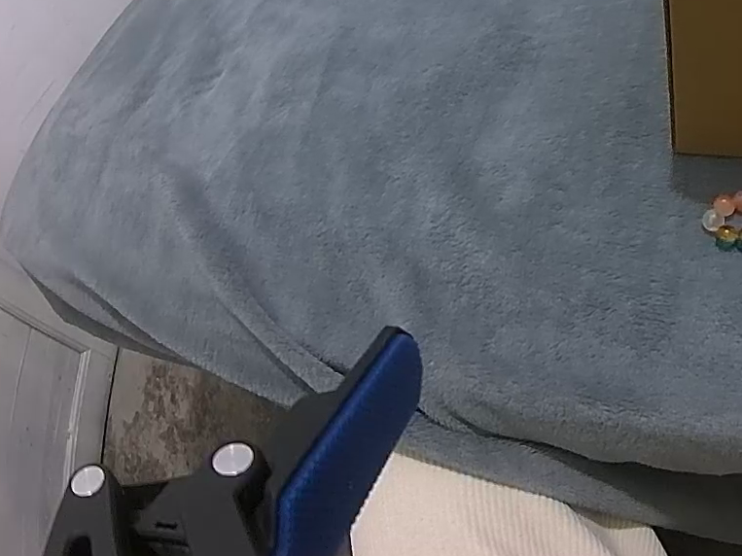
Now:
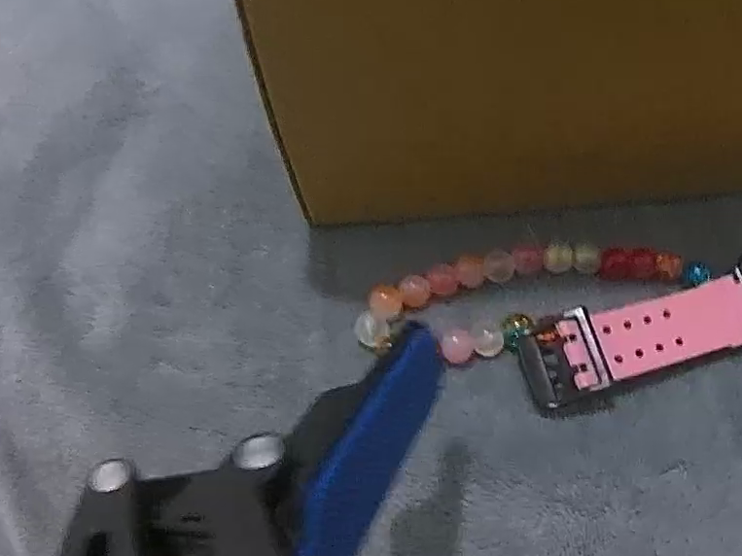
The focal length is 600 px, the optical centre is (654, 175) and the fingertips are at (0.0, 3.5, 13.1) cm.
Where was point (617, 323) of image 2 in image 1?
out of view
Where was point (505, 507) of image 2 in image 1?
out of view
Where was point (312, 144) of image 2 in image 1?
[692, 107]
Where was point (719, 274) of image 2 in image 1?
out of view
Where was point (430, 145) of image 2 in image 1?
out of view
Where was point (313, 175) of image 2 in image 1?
[688, 125]
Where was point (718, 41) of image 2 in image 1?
out of view
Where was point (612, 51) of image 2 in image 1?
out of view
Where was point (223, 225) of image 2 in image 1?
[607, 144]
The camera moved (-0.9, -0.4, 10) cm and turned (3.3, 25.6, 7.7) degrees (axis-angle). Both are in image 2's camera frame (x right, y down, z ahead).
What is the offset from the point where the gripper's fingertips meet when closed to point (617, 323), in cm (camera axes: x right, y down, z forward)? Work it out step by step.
Match in image 1: out of view, so can't triangulate
Estimated depth ≈ 16.6 cm
Right of the camera = (x - centre x) * depth / focal length = (617 - 654) * 16.6 / 600 = -1.0 cm
Down from the camera = (y - centre y) * depth / focal length = (323 - 175) * 16.6 / 600 = 4.1 cm
From the fingertips = (right, down, depth) - fingertips = (-1.0, 4.1, 16.6) - (0.0, 3.5, 13.1) = (-1.0, 0.6, 3.5) cm
Between the fingers? no
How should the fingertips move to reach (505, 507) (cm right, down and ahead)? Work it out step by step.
Match in image 1: out of view, so can't triangulate
Estimated depth ≈ 13.4 cm
Right of the camera ≈ -3.9 cm
Down from the camera ≈ 8.6 cm
From the fingertips = (right, down, depth) - fingertips = (-3.9, 8.6, 13.4) - (0.0, 3.5, 13.1) = (-3.9, 5.1, 0.3) cm
Between the fingers? no
